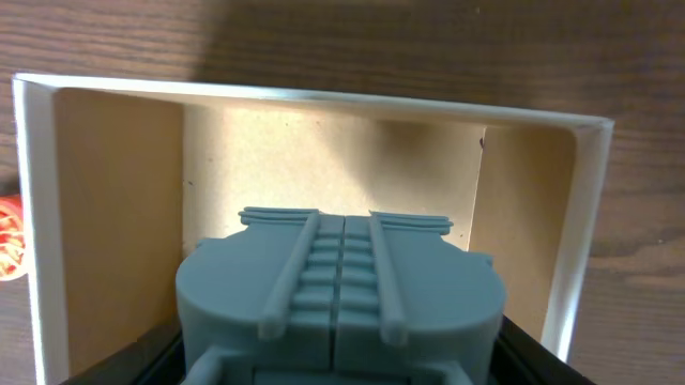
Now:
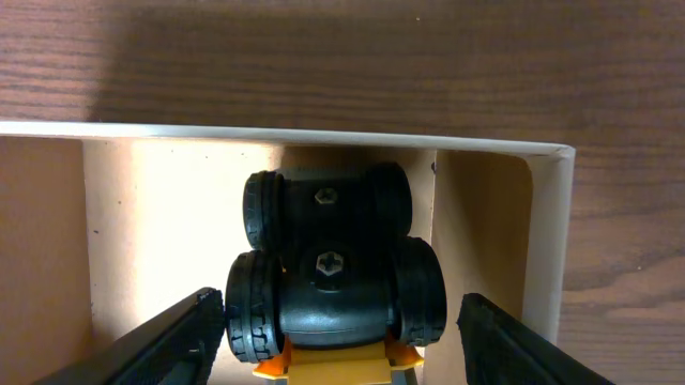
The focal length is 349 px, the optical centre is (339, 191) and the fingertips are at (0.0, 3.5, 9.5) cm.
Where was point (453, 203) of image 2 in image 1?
[500, 172]
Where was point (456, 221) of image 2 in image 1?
[502, 186]
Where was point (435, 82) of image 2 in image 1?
[489, 67]
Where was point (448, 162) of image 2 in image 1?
[498, 137]
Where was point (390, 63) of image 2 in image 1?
[450, 49]
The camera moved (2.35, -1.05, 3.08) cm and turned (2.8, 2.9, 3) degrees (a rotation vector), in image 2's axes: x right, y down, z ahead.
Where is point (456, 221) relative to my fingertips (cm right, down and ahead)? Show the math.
Same point in image 1: (502, 186)
Lens distortion: small
Corrected for the turn = (502, 186) rotated by (-2.8, -2.9, -3) degrees = (481, 195)
Disparity in y = 195 − 221 = -26 px
Pixels from centre = 195 − 191 = 4 px
Depth = (focal length × move down − pixels from centre × move ahead) ÷ disparity = (349 × (-1.05) − 4 × 3.08) ÷ (-26) = (-366.45 − 12.32) ÷ (-26) = -378.77 ÷ (-26) = 14.6 cm
Right of the camera = (x − centre x) × depth ÷ focal length = (456 − 339) × 14.6 ÷ 349 = 4.9 cm
Down from the camera = (y − centre y) × depth ÷ focal length = (221 − 191) × 14.6 ÷ 349 = 1.3 cm
From the fingertips = (right, down, depth) − fingertips = (4.9, 1.3, 14.6) − (0.0, 3.5, 9.5) = (4.9, -2.2, 5.1) cm
Between the fingers? no
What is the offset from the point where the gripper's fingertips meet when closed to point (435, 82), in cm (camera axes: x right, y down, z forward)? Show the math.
Same point in image 1: (489, 67)
Lens distortion: small
Corrected for the turn = (489, 67) rotated by (-2.8, -2.9, -3) degrees = (460, 81)
Disparity in x = 460 − 435 = 25 px
Pixels from centre = 460 − 339 = 121 px
Depth = (focal length × move right − pixels from centre × move ahead) ÷ disparity = (349 × 2.35 − 121 × 3.08) ÷ 25 = (820.15 − 372.68) ÷ 25 = 447.47 ÷ 25 = 17.9 cm
Right of the camera = (x − centre x) × depth ÷ focal length = (435 − 339) × 17.9 ÷ 349 = 4.9 cm
Down from the camera = (y − centre y) × depth ÷ focal length = (82 − 191) × 17.9 ÷ 349 = -5.6 cm
From the fingertips = (right, down, depth) − fingertips = (4.9, -5.6, 17.9) − (0.0, 3.5, 9.5) = (4.9, -9.1, 8.4) cm
Between the fingers? no
